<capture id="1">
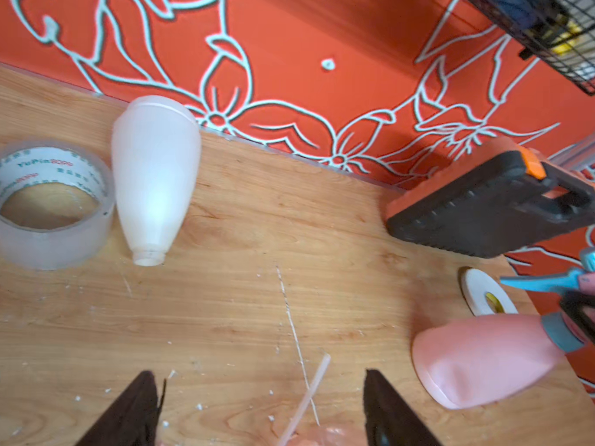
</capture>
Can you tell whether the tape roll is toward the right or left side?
left
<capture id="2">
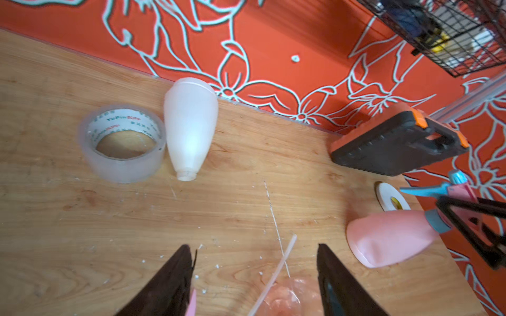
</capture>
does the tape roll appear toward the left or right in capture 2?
left
